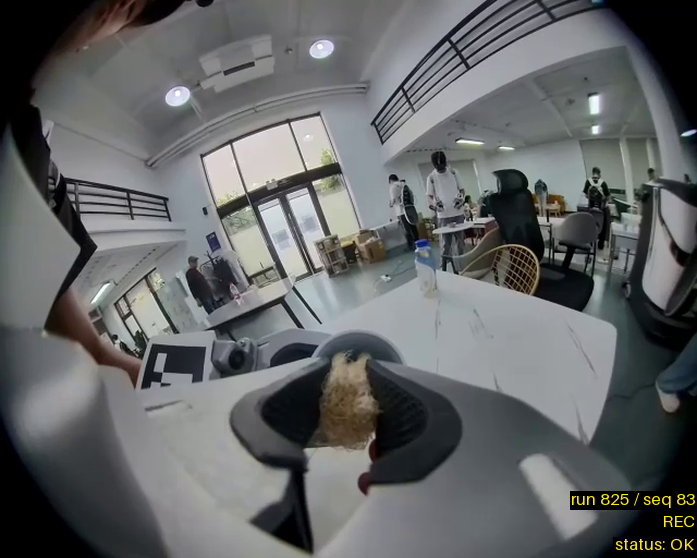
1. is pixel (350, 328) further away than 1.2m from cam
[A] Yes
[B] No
B
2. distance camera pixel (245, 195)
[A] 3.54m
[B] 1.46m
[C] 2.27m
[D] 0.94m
A
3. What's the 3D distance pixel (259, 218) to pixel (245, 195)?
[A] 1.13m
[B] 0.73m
B
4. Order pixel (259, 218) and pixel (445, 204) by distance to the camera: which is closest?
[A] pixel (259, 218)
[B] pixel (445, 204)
B
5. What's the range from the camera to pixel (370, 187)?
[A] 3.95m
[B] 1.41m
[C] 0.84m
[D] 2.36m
A
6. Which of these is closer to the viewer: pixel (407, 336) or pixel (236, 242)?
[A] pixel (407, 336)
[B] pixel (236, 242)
A
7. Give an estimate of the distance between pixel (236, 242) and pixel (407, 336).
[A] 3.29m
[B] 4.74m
B
